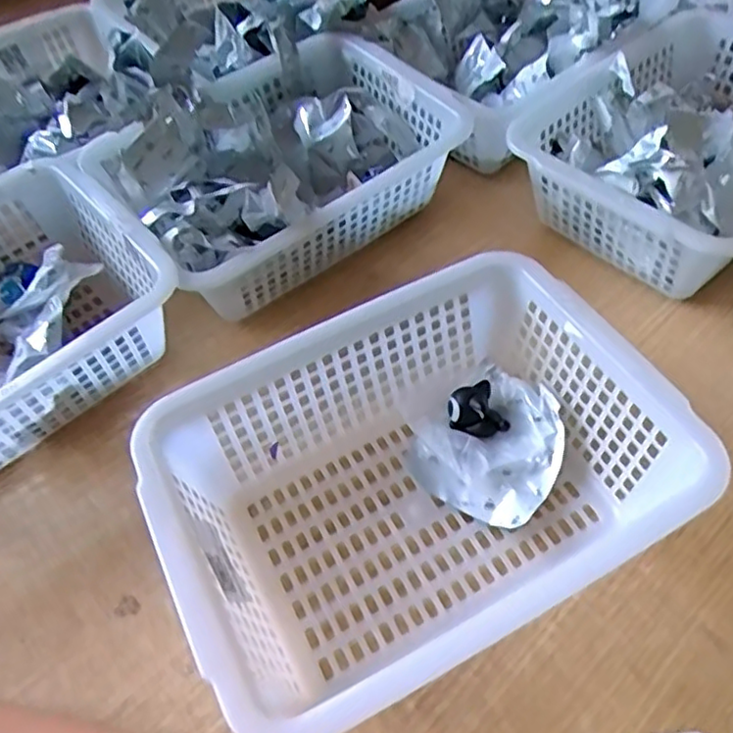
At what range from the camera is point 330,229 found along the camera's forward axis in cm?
48.7

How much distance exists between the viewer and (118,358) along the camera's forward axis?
0.437m

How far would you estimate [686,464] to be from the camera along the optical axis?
1.069ft

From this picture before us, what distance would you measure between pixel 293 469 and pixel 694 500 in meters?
0.233

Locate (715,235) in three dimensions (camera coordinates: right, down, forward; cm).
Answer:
(24.2, -9.1, 45.8)

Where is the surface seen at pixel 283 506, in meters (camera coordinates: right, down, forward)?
(-0.052, 0.088, 0.415)

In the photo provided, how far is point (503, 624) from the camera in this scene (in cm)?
28.2

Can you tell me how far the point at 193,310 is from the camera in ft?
1.591

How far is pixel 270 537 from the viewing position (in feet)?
1.319

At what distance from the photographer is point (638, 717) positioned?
0.332m

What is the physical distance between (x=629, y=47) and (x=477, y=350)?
0.322 m

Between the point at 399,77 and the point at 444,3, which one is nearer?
the point at 399,77

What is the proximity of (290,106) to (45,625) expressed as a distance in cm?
43.8

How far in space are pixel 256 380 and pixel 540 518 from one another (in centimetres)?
18.7

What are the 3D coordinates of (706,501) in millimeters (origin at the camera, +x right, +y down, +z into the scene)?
(160, 63, 311)

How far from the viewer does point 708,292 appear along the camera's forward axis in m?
0.493

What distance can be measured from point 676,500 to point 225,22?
536 millimetres

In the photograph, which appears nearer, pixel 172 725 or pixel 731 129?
pixel 172 725

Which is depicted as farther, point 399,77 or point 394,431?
point 399,77

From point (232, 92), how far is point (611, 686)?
1.775 feet

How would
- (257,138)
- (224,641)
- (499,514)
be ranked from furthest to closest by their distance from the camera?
(257,138), (499,514), (224,641)

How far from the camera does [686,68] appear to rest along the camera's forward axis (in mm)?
591

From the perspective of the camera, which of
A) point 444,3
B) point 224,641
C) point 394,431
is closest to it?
point 224,641
